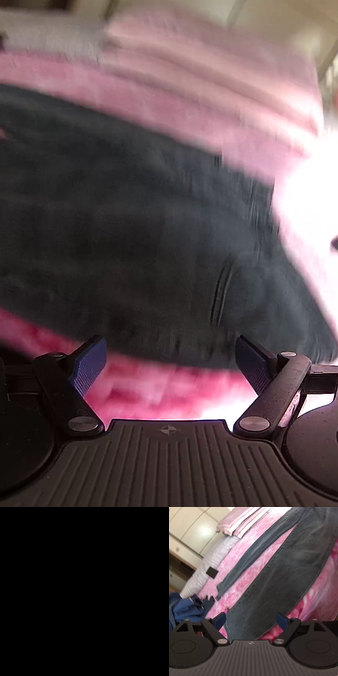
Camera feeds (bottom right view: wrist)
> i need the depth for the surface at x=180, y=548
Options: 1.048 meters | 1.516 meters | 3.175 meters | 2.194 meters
1.516 meters
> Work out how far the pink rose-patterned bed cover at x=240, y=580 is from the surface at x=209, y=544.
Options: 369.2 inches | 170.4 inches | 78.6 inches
78.6 inches
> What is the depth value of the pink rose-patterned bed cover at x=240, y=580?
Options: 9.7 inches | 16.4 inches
16.4 inches
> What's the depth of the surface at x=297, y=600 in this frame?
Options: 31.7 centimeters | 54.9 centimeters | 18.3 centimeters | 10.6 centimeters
18.3 centimeters
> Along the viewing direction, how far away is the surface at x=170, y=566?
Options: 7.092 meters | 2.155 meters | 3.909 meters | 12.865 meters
2.155 meters
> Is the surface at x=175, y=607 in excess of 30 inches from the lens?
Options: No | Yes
No
